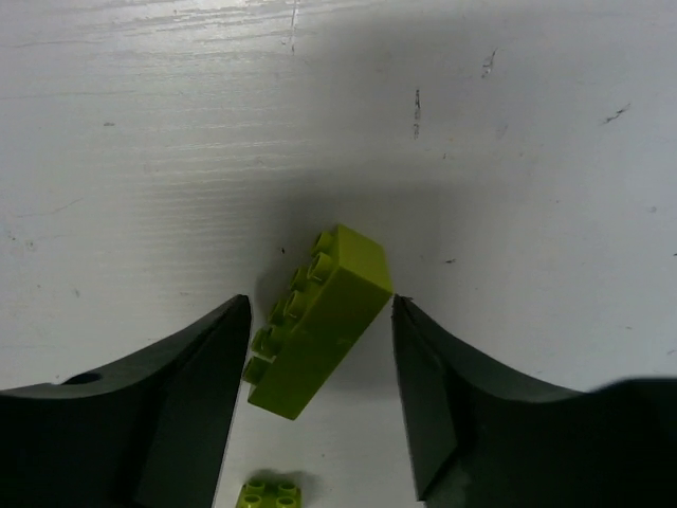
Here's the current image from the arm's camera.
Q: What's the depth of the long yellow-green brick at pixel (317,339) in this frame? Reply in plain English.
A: Roughly 132 millimeters from the viewpoint.
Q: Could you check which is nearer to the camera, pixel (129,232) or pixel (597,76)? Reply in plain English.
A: The nearer one is pixel (597,76).
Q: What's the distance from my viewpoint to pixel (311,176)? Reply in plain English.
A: Its depth is about 139 millimeters.
